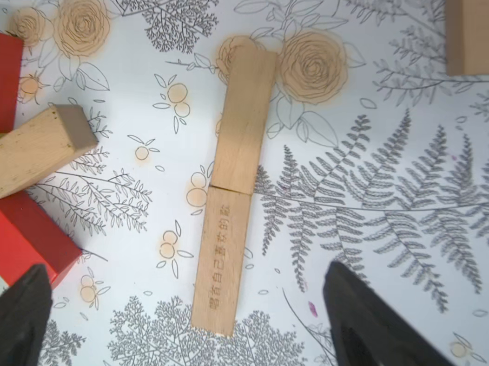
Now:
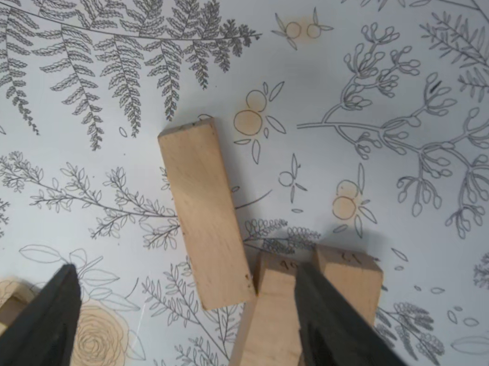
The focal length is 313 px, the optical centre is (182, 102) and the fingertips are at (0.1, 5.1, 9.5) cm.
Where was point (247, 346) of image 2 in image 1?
out of view
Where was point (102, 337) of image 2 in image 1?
[321, 58]
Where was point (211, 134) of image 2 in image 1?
out of view
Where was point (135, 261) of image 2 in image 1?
out of view
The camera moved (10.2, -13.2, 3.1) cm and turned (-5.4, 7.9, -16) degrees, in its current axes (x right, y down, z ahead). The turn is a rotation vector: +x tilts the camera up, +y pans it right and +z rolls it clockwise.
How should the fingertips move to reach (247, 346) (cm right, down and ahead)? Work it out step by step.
Same point in image 1: out of view, so can't triangulate
Estimated depth ≈ 14.1 cm
Right of the camera ≈ 2.9 cm
Down from the camera ≈ 10.3 cm
From the fingertips = (right, down, depth) − fingertips = (2.9, 10.3, 14.1) − (0.1, 5.1, 9.5) = (2.8, 5.2, 4.6) cm
Between the fingers? no
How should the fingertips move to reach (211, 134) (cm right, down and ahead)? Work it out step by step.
Same point in image 1: out of view, so can't triangulate
Estimated depth ≈ 13.5 cm
Right of the camera = (x − centre x) × depth / focal length = (211 − 182) × 13.5 / 313 = 1.3 cm
Down from the camera = (y − centre y) × depth / focal length = (134 − 102) × 13.5 / 313 = 1.4 cm
From the fingertips = (right, down, depth) − fingertips = (1.3, 1.4, 13.5) − (0.1, 5.1, 9.5) = (1.2, -3.7, 4.0) cm
Between the fingers? no
